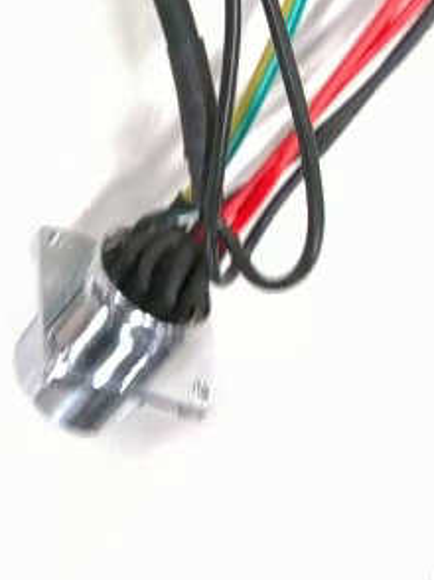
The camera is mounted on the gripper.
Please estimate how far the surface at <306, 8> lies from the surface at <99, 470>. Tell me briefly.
Just about 10.7 centimeters.

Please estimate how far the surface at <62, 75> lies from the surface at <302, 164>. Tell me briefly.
Just about 4.7 centimeters.

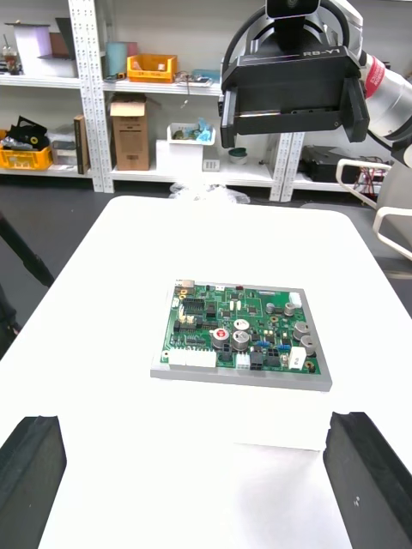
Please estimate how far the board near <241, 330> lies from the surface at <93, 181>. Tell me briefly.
Just about 239.7 centimeters.

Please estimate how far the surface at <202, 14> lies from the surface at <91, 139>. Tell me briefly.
Just about 107.1 centimeters.

